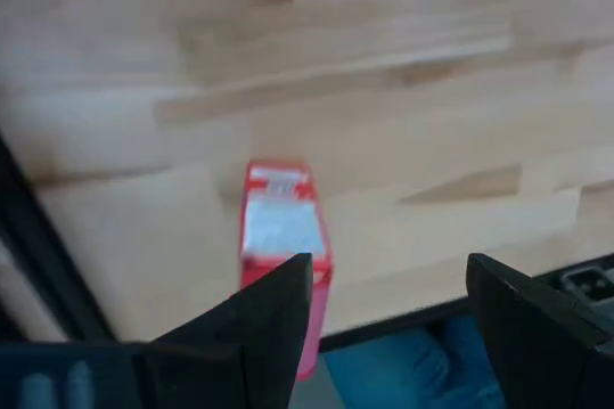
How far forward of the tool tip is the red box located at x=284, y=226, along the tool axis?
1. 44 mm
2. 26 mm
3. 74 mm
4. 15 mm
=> 3
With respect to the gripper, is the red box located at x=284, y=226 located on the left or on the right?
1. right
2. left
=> 2
